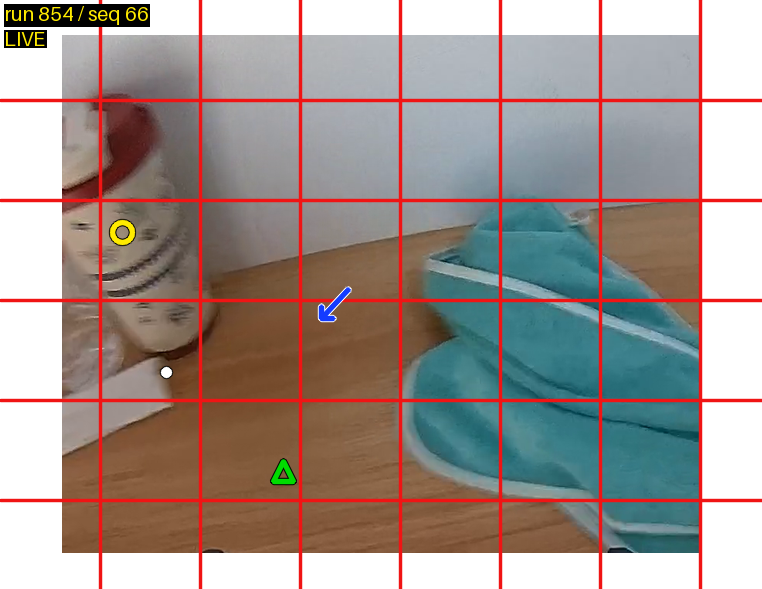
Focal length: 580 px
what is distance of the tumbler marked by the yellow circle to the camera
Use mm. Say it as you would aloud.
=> three hundred ten millimetres
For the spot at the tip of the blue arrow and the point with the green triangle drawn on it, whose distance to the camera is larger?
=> the spot at the tip of the blue arrow
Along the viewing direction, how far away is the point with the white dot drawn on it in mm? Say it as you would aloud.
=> four hundred three millimetres
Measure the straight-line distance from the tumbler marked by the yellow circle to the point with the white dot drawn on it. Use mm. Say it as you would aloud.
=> one hundred thirty-two millimetres
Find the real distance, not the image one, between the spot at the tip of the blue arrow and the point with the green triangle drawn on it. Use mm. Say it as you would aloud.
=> one hundred eighteen millimetres
